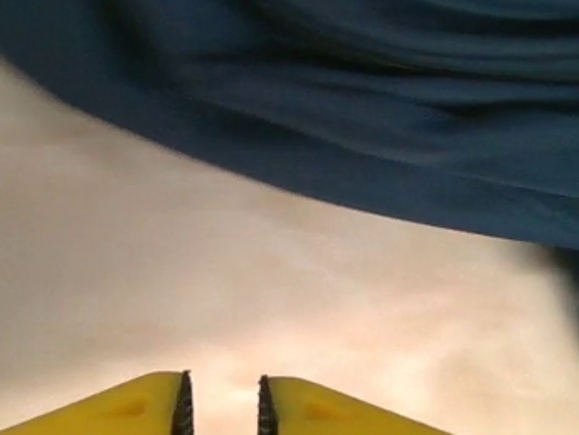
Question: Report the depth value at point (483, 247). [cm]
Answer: The camera is separated from point (483, 247) by 18.4 cm.

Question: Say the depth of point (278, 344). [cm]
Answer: Point (278, 344) has a depth from the camera of 16.6 cm.

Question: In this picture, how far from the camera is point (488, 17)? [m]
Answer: Point (488, 17) is at a depth of 0.114 m.

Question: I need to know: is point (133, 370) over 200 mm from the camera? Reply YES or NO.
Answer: NO

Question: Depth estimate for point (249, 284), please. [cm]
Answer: From the lens, point (249, 284) is about 16.6 cm away.

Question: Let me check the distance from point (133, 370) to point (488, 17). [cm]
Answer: The Euclidean distance from point (133, 370) to point (488, 17) measures 10.8 cm.

